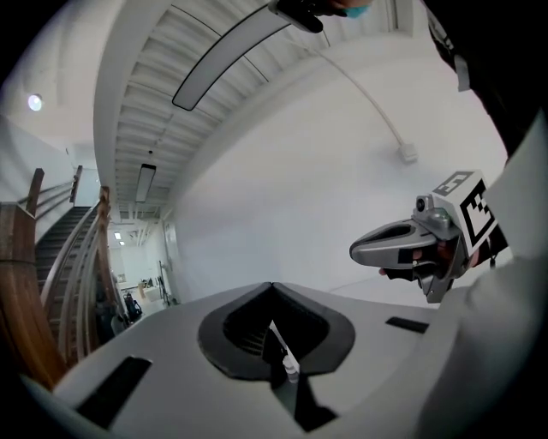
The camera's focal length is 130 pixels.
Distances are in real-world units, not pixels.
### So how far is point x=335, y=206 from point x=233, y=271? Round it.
109 cm

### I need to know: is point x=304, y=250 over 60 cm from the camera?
Yes

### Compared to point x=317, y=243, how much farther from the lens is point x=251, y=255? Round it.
31 cm

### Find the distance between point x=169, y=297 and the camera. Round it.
271 cm

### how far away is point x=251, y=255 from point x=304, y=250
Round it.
48 cm

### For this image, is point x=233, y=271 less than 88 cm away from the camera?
No

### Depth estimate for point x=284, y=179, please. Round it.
88 cm

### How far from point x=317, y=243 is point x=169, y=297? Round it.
423 cm

